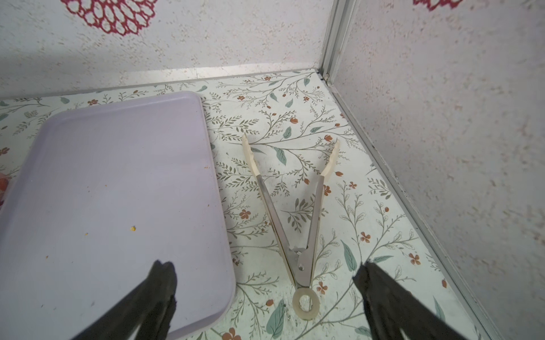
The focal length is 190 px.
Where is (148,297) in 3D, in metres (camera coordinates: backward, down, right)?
(-0.075, 0.049, -0.048)

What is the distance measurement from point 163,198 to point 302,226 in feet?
0.662

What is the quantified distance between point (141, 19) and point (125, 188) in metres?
0.322

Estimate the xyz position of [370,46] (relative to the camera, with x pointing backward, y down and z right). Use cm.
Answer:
(-39.1, -23.0, 20.4)

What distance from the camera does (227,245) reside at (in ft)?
0.766

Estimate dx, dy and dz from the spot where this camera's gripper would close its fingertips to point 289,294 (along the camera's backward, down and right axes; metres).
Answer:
(-0.124, 0.088, 0.023)

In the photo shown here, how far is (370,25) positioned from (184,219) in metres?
0.476

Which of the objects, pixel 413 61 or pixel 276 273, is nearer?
pixel 276 273

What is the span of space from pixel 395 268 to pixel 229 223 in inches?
8.59

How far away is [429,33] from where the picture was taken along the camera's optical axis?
0.909 ft

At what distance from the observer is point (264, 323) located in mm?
203

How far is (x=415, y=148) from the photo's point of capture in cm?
32.5

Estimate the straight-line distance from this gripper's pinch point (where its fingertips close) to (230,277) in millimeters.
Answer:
153

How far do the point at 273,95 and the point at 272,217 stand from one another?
282 mm

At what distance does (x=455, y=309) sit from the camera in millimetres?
215

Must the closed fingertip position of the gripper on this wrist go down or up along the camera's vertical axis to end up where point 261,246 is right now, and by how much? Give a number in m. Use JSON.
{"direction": "down", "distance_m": 0.048}

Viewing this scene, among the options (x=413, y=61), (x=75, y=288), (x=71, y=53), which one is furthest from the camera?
(x=71, y=53)

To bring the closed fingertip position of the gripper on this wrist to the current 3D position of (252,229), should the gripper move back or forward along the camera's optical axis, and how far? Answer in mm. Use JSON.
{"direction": "forward", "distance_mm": 164}

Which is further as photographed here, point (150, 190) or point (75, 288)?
point (150, 190)

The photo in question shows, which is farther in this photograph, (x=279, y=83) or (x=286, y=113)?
(x=279, y=83)

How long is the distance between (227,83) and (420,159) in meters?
0.407

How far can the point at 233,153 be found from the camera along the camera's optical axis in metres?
0.328

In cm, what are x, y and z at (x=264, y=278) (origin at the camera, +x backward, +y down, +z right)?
(-22.6, 12.6, -0.7)

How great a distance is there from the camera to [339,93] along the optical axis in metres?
0.512

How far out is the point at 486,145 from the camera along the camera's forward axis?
0.232 m

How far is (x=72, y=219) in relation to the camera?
25.2 centimetres

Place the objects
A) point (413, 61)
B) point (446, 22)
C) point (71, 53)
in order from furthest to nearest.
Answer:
point (71, 53) > point (413, 61) > point (446, 22)
